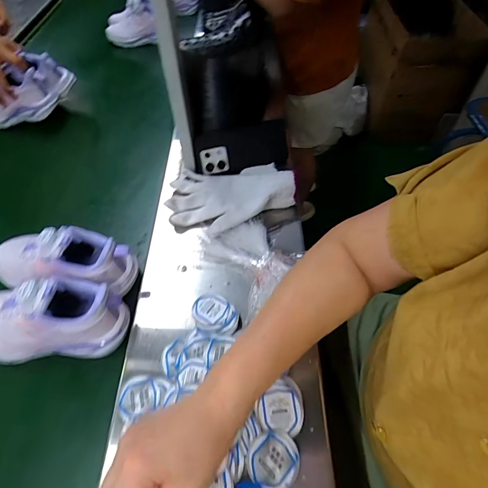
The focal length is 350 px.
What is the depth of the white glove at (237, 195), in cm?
57.7
